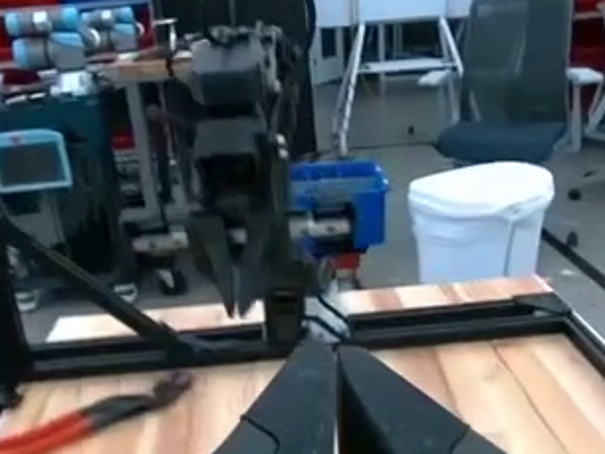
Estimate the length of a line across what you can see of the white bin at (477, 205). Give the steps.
True size ≈ 38.3 cm
Edge pixels: (413, 227), (541, 217)
Size in the image = sqrt((541 - 413)^2 + (227 - 217)^2) = 128 px
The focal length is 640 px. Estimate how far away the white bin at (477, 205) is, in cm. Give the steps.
Depth = focal length * true size / size in the image = 640 * 38.3 / 128 = 191.5 cm
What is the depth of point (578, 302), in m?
2.533
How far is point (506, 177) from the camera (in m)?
2.001
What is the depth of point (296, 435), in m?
0.071
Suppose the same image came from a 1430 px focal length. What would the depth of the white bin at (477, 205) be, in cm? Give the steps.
Depth = focal length * true size / size in the image = 1430 * 38.3 / 128 = 427.9 cm
